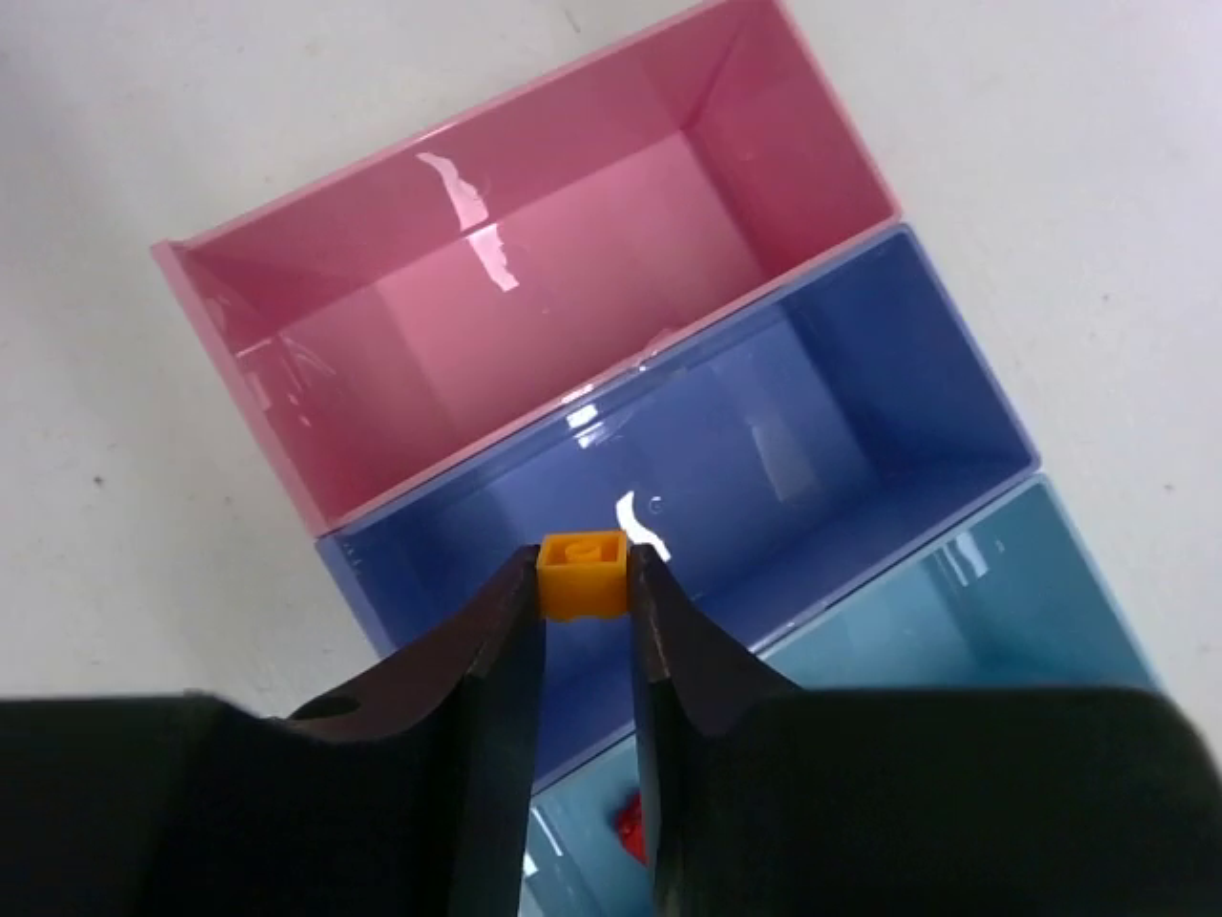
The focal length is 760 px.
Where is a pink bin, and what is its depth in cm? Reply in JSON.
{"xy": [396, 314], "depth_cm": 24.1}
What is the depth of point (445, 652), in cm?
9.1
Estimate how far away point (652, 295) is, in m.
0.25
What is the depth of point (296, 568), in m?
0.23
